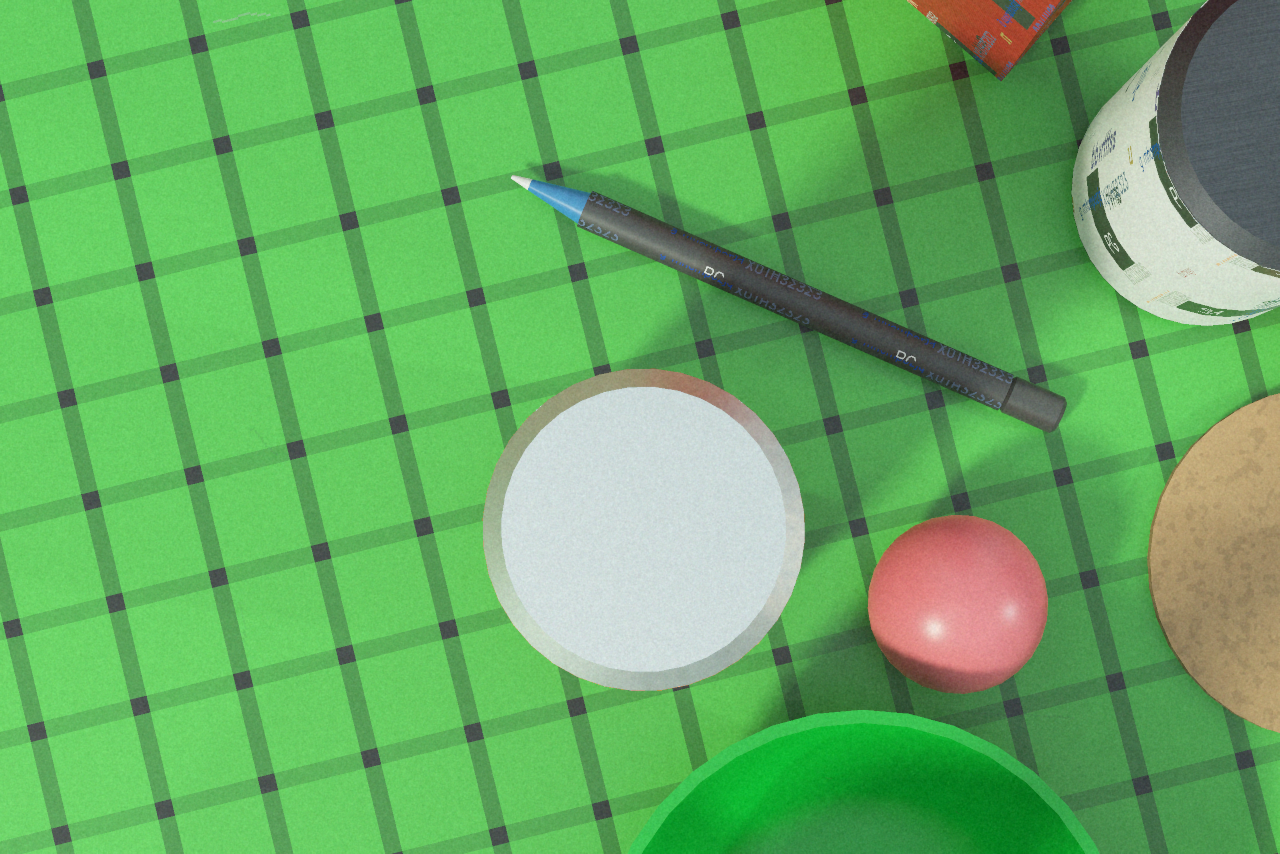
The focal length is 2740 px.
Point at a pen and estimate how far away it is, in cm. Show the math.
Location: (804, 304)
Endpoints: (512, 177), (1061, 417)
Size in the image = √((1061 − 512)² + (417 − 177)²) = 599 px
Real size ≈ 14.7 cm
Distance = focal length × real size ÷ size in the image = 2740 × 14.7 ÷ 599 = 67.2 cm
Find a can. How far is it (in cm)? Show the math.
Location: (643, 529)
Endpoints: (483, 530), (804, 530)
Size in the image = 804 − 483 = 321 px
Real size ≈ 6.5 cm
Distance = focal length × real size ÷ size in the image = 2740 × 6.5 ÷ 321 = 55.5 cm
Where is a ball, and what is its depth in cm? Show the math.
Location: (958, 604)
Endpoints: (868, 604), (1047, 604)
Size in the image = 1047 − 868 = 179 px
Real size ≈ 4.2 cm
Distance = focal length × real size ÷ size in the image = 2740 × 4.2 ÷ 179 = 64.3 cm
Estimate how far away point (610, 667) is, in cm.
55.5
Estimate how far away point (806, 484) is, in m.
0.68
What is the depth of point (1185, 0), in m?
0.69
